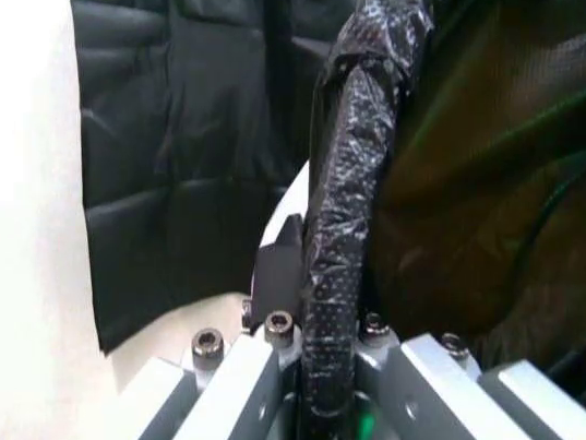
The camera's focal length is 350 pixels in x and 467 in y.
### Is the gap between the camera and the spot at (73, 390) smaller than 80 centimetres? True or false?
true

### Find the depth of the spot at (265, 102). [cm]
The spot at (265, 102) appears at a camera distance of 39 centimetres.

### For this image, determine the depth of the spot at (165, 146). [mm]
Seen from the camera, the spot at (165, 146) lies at a depth of 346 millimetres.

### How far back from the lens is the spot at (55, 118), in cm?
The z-distance from the camera to the spot at (55, 118) is 32 centimetres.

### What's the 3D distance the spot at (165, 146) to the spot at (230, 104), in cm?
Straight-line distance, the spot at (165, 146) to the spot at (230, 104): 8 centimetres.

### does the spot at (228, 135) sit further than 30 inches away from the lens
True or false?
false

